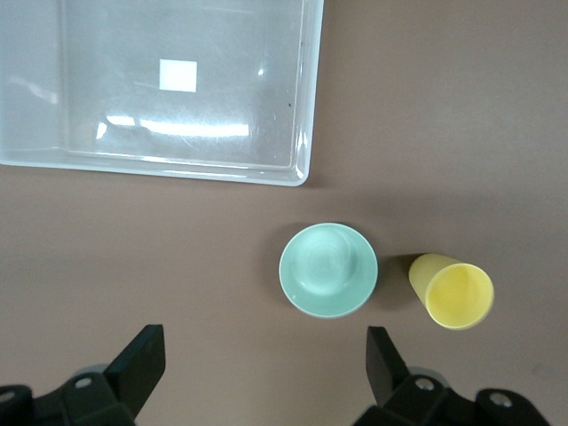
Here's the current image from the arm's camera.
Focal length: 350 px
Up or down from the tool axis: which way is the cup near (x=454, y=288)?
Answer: Down
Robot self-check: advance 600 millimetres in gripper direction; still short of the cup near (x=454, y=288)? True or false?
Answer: False
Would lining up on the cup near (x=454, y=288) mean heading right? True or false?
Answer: True
